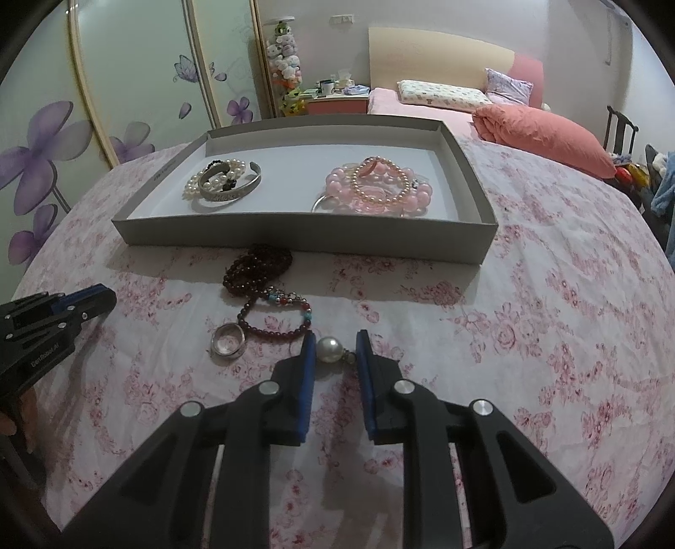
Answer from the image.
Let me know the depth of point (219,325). 14.4 centimeters
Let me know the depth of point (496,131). 86.1 centimeters
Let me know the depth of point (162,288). 16.6 centimeters
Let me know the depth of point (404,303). 14.4 centimeters
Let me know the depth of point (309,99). 159.4 centimeters
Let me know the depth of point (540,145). 71.9 centimeters
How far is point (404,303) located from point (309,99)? 197.1 centimeters
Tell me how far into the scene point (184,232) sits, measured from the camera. 17.5 centimeters
